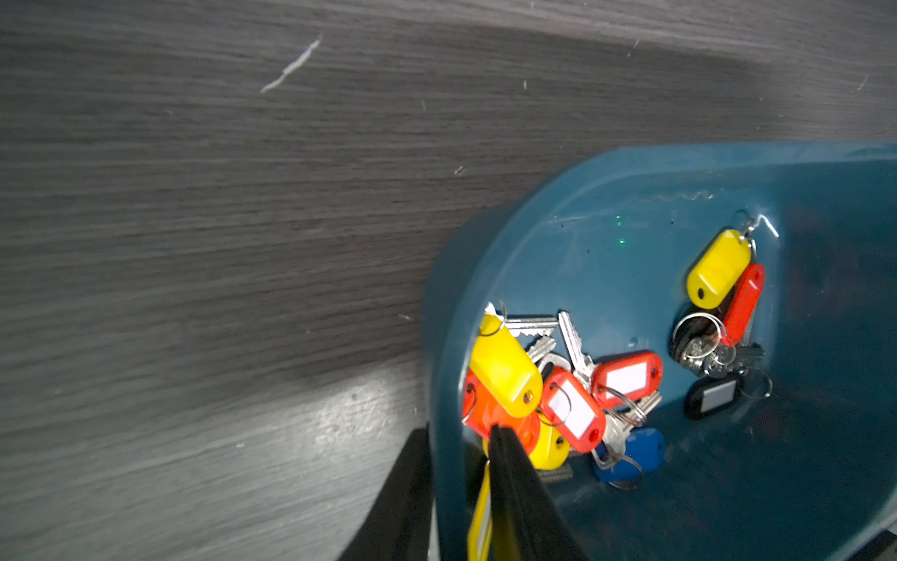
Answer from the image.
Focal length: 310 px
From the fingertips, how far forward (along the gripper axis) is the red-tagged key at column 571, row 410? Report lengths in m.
0.030 m
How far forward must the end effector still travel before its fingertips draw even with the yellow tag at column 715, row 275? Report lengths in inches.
3.0 in
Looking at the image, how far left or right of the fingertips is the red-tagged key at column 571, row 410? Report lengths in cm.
right: 5.0 cm
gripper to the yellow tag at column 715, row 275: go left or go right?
right
